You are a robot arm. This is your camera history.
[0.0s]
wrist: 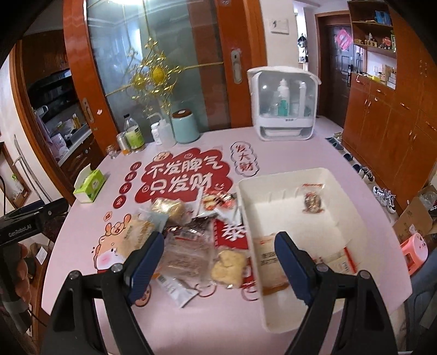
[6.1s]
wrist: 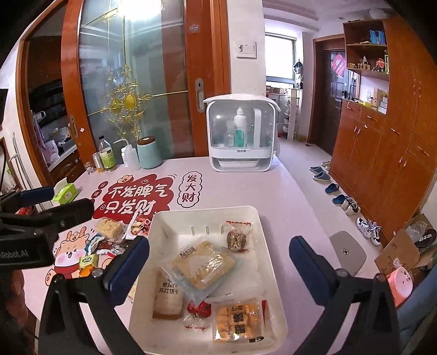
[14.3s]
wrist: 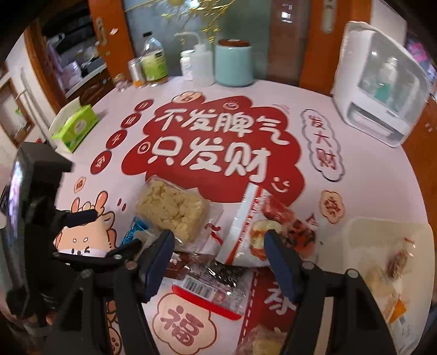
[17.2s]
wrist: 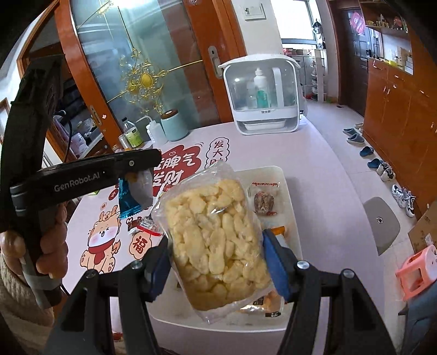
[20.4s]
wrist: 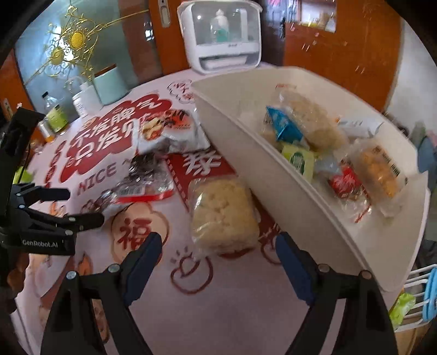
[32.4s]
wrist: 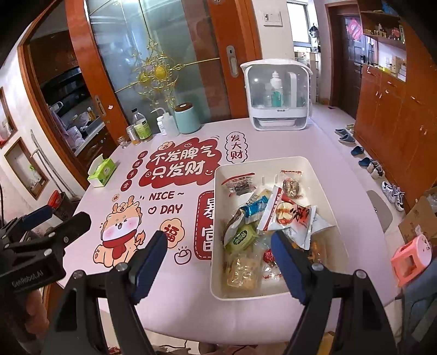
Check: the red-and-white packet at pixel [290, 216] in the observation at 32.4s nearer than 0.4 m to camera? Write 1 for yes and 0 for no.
1
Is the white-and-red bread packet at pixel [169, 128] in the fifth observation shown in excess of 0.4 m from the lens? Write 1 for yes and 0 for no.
0
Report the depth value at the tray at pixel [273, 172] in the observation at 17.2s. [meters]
Approximately 0.352 m.
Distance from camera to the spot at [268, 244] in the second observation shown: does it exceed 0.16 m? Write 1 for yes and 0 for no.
1
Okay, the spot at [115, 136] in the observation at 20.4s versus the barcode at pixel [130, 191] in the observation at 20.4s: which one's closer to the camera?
The barcode at pixel [130, 191] in the observation at 20.4s is the nearer one.
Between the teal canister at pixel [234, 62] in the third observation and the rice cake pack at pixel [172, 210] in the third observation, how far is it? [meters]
Roughly 0.382 m in a straight line.
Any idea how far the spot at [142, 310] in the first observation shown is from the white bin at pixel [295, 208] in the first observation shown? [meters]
0.429 m
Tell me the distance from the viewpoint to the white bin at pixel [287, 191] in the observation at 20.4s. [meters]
Somewhere near 0.113 m.
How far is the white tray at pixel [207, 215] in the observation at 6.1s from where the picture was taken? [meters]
0.387 m from the camera.
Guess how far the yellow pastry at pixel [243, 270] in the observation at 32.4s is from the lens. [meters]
Somewhere near 0.283 m.
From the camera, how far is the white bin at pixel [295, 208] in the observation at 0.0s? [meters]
Around 0.388 m.
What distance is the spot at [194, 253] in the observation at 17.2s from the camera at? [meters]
0.092 m.
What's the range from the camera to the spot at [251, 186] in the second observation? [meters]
0.587 m.
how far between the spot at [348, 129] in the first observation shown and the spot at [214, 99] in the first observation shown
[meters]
About 1.949 m apart.
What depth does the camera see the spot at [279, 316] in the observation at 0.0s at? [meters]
The depth is 0.221 m.
